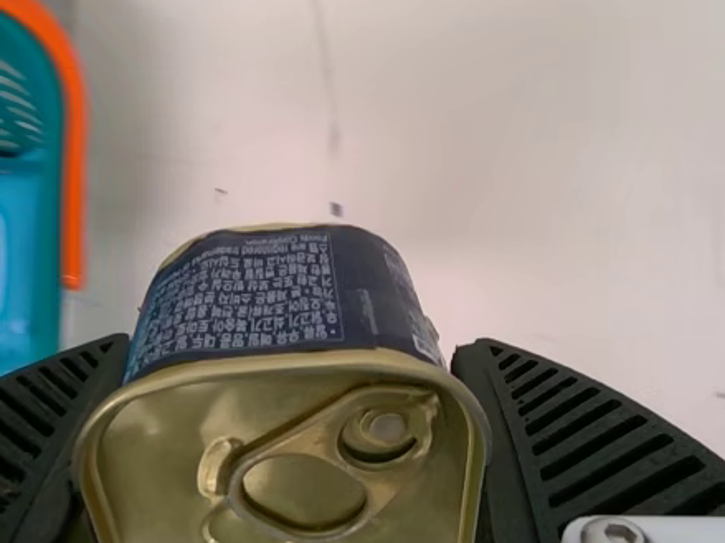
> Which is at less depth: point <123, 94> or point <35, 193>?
Point <123, 94>
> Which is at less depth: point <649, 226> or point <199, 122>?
Point <199, 122>
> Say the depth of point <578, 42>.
Roughly 37.0 cm
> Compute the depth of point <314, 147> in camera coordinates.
Roughly 33.0 cm
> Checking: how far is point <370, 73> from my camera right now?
Roughly 33.9 cm
